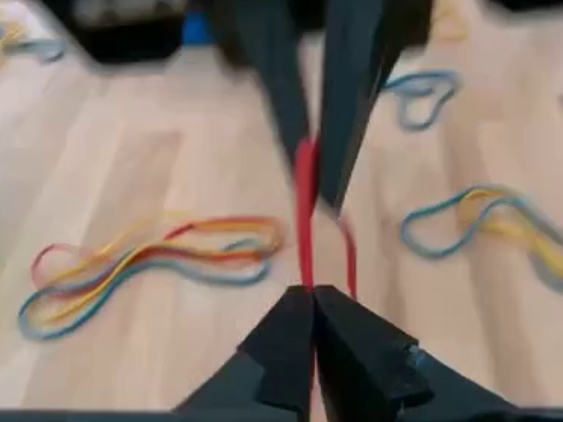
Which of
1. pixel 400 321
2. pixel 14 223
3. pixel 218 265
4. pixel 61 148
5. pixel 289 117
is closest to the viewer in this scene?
pixel 289 117

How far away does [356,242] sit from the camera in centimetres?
29.5

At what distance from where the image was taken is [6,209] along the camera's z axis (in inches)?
13.18

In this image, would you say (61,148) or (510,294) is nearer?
(510,294)

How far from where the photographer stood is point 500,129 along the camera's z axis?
1.164 feet

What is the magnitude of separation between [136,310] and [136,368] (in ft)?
0.12

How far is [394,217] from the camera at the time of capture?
0.31m

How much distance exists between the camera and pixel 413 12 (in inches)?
5.90

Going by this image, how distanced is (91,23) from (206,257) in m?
0.16

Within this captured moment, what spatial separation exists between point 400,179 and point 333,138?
213mm

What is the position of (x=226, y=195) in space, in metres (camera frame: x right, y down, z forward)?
(-0.037, -0.010, 0.328)

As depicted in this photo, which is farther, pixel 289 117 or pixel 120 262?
pixel 120 262

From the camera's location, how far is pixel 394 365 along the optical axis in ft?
0.23

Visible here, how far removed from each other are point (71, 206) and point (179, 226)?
0.267 ft

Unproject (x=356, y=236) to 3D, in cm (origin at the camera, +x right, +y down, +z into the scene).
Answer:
(4.5, 1.6, 29.8)

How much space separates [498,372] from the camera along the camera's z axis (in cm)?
23.7

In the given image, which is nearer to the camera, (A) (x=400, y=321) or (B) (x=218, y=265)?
(A) (x=400, y=321)

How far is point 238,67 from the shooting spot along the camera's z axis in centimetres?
17.5

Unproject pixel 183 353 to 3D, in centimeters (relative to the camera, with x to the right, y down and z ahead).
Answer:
(-5.2, 7.5, 25.4)

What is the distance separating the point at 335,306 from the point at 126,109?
353mm

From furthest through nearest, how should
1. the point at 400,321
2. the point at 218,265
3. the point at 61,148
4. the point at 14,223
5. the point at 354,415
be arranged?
the point at 61,148, the point at 14,223, the point at 218,265, the point at 400,321, the point at 354,415

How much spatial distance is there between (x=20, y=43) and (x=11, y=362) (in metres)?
0.36

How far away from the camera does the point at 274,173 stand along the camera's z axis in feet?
1.11
